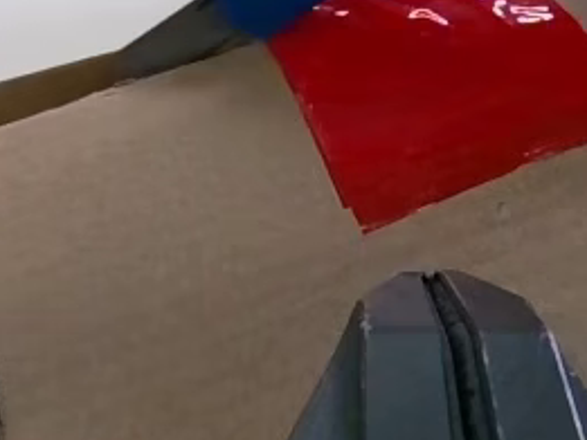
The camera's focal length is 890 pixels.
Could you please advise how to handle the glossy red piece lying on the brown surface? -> Lift it gently and slowly from one edge or corner, as it looks thin and could tear or stick.
Tell me the distance from the viewpoint to the red tape at (450,81). [inches] Leave out the unit. -> 5
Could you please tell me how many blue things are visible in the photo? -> There is one blue thing visible, partly cut off at the top edge.
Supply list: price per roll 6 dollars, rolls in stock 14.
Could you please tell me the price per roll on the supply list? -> 6 dollars per roll
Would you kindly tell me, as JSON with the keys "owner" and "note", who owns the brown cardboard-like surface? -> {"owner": null, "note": "The photo does not show who owns it, so I can't tell."}
How far does the camera sit from the surface at (522,236)? [inches] Leave out the unit. -> 5
How long would a straight line from the surface at (401,178) to the surface at (217,290) be? [inches] Leave out the unit. -> 1
